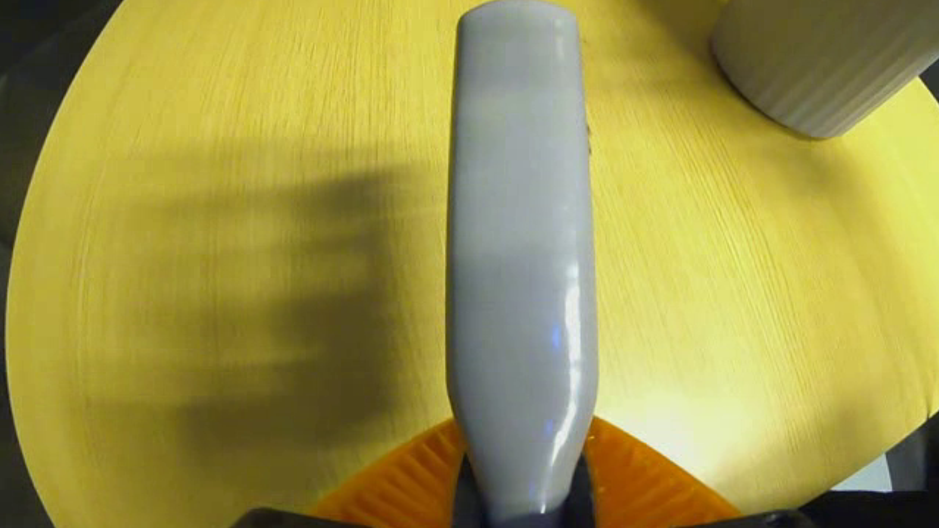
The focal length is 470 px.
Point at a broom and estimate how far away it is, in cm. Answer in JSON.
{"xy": [522, 240], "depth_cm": 11.1}
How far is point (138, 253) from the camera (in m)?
0.223
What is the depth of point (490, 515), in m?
0.091
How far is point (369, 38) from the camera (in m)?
0.338
